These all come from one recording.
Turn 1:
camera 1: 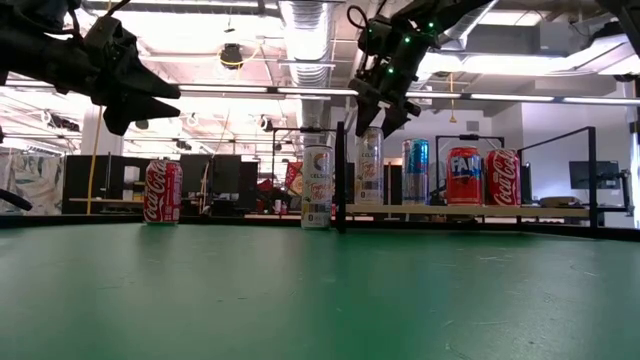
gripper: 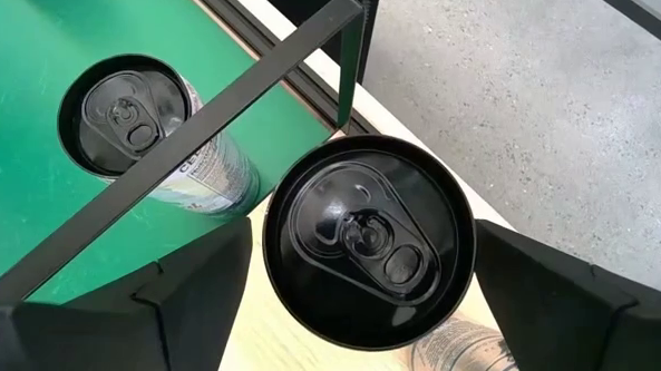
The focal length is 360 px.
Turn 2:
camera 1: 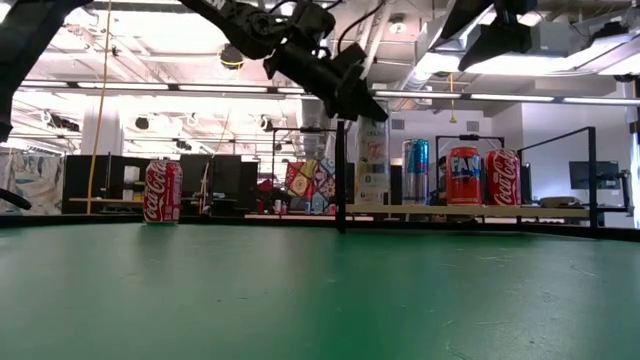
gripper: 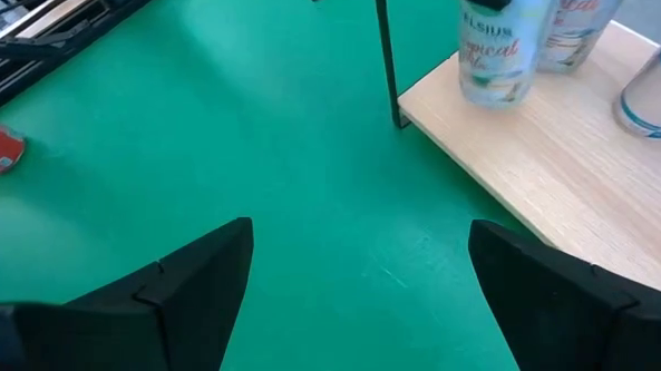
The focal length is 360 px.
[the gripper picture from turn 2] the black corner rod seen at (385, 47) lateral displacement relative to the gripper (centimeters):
right 3.4
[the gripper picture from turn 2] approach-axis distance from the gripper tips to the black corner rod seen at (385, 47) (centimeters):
20.9
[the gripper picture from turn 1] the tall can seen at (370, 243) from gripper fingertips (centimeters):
1.5
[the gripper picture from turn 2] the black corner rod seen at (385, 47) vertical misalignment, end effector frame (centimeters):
up 4.8
